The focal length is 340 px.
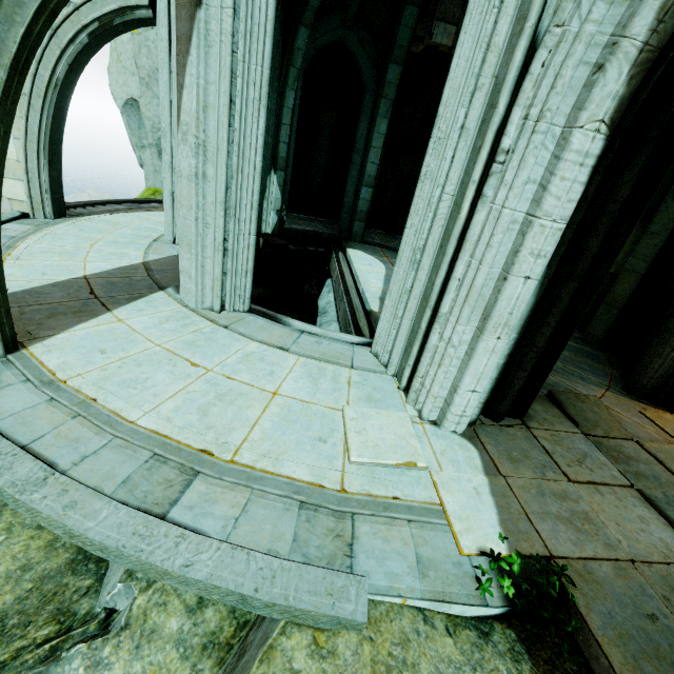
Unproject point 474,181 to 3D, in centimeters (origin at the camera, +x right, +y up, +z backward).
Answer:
(135, 152, -330)

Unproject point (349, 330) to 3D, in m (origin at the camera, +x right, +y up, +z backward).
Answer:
(0.24, 0.14, -6.70)

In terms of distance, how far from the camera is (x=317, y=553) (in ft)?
7.97

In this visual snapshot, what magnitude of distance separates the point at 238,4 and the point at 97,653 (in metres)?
6.03

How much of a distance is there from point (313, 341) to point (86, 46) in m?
7.41

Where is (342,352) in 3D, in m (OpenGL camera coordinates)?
(0.09, -0.23, -5.07)

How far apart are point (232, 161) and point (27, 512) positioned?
166 inches

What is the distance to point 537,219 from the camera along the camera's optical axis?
2.83 m

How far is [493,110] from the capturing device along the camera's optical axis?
3.15 meters

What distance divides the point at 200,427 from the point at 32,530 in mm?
1626

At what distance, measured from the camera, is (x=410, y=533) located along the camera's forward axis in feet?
8.89

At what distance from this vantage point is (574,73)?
96.7 inches

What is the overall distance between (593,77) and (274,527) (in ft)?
13.3

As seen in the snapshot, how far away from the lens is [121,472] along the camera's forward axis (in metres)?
2.68

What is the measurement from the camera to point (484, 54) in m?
3.30

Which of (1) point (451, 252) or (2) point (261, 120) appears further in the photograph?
(2) point (261, 120)

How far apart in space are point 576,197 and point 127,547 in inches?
164

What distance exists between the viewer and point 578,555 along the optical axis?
280 centimetres

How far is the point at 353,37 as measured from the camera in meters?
9.83

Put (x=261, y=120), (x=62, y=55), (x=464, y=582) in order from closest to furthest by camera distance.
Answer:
(x=464, y=582) → (x=261, y=120) → (x=62, y=55)

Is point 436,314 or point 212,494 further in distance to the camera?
point 436,314

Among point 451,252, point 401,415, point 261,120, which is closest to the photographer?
point 451,252

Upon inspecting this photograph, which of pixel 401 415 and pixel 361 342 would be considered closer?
pixel 401 415
